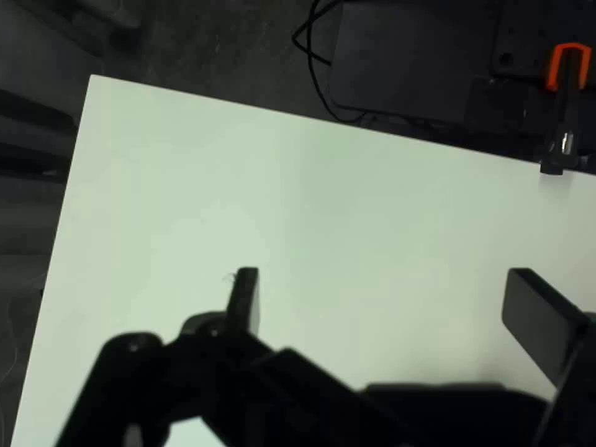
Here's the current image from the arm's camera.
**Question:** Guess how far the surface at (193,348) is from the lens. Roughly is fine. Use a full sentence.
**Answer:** The distance from the camera to the surface at (193,348) is 4 in.

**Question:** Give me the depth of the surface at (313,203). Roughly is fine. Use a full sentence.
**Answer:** Along the camera's viewing axis, the surface at (313,203) is 18 in out.

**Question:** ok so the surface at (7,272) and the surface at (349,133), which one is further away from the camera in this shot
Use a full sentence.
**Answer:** Of the surface at (7,272) and the surface at (349,133), the one sitting further away is the surface at (7,272).

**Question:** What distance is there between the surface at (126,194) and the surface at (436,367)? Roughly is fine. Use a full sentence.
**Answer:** The surface at (126,194) and the surface at (436,367) are 14 in apart.

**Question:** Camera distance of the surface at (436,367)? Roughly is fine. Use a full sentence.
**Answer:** The photo places the surface at (436,367) at a depth of 17 in.

